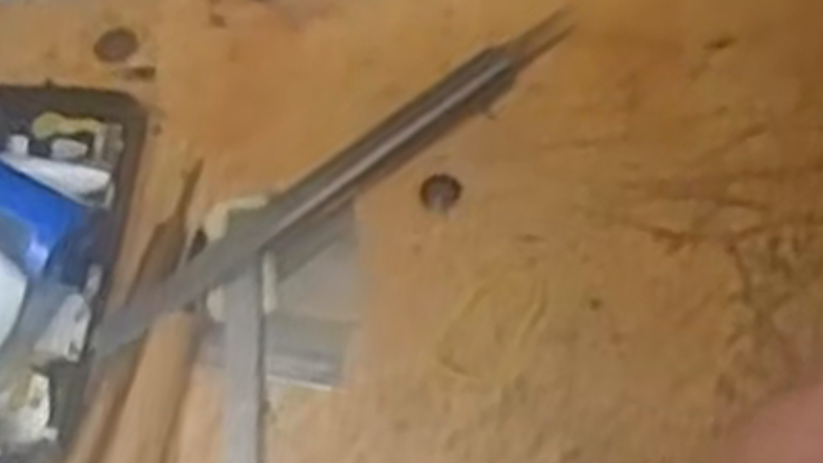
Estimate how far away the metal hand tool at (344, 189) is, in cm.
43.3
